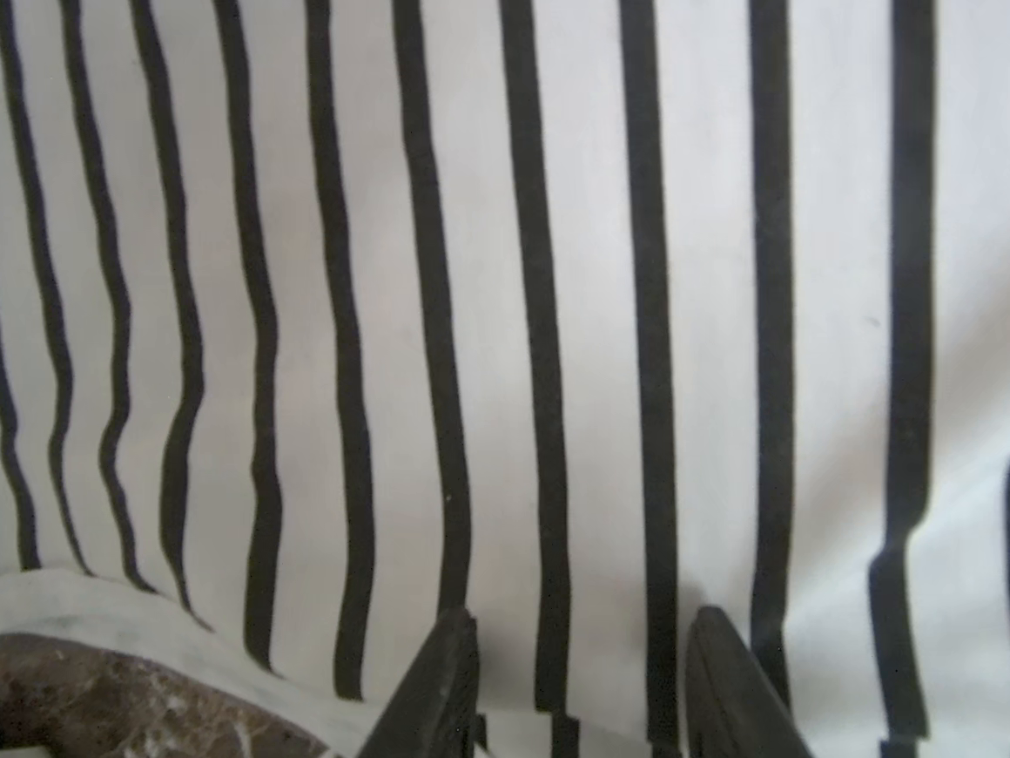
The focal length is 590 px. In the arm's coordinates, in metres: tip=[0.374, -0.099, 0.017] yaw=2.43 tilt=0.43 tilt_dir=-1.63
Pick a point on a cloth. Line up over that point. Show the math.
Cloth: pixel (609, 208)
Spot straight below the gripper: (590, 617)
Offset right in the picture: about 0.003 m
Offset up in the picture: about 0.065 m
Picture right, in the arm's axes = (cos(yaw), sin(yaw)) = (cos(2.43), sin(2.43)) = (-0.757, 0.653)
Picture up, in the arm's axes = (-sin(yaw), cos(yaw)) = (-0.653, -0.757)
Move = offset right * picture right + offset up * picture up = 0.003 * (-0.757, 0.653) + 0.065 * (-0.653, -0.757) = (-0.045, -0.047) m
Goal = tip + move = (0.374, -0.099) + (-0.045, -0.047) = (0.329, -0.146) m
Length of the move = sqrt((-0.045)^2 + (-0.047)^2) = 0.065 m
Lined up already (within 0.02 m)? 0.065 >= 0.02, so no
